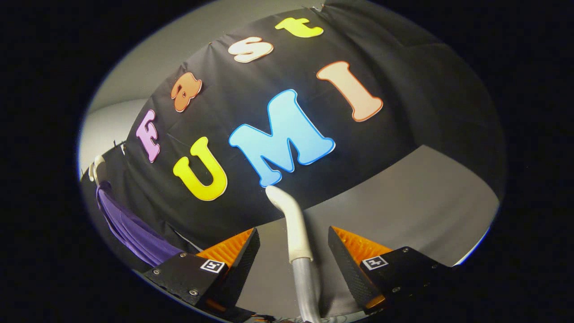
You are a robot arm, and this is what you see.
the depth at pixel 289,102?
About 508 mm.
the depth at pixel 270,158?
About 590 mm.
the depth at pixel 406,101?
About 401 mm.
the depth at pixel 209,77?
About 500 mm.
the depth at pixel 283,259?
About 239 mm.
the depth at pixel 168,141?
About 609 mm.
